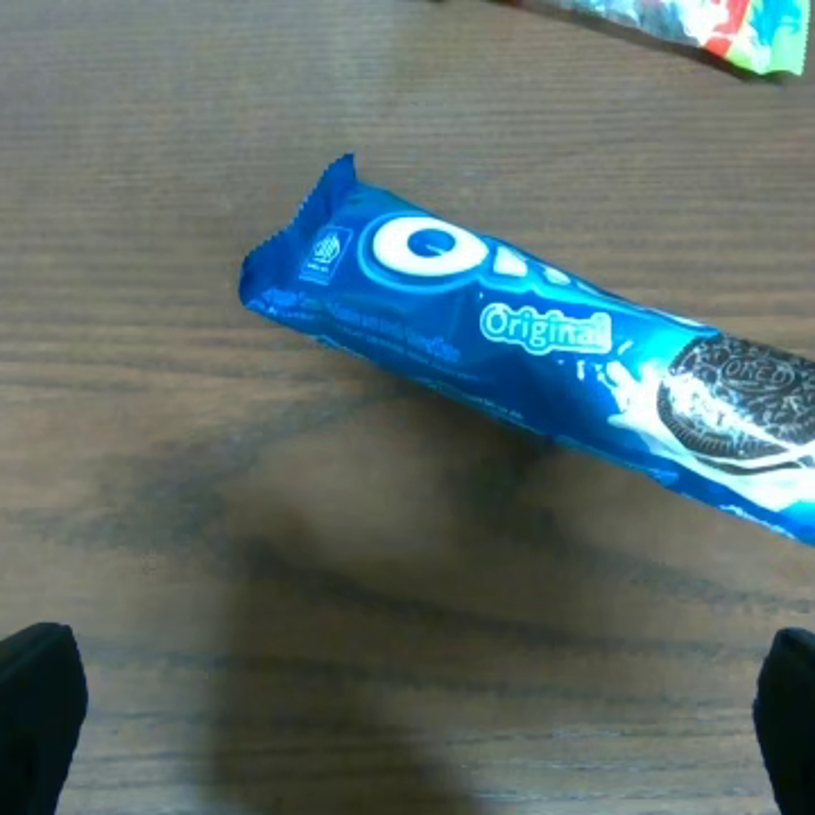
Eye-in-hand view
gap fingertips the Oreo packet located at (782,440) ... 11.4 centimeters
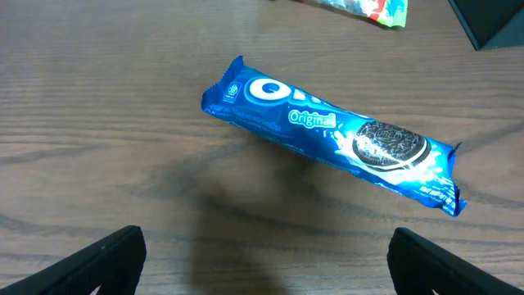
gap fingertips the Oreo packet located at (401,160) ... 11.5 centimeters
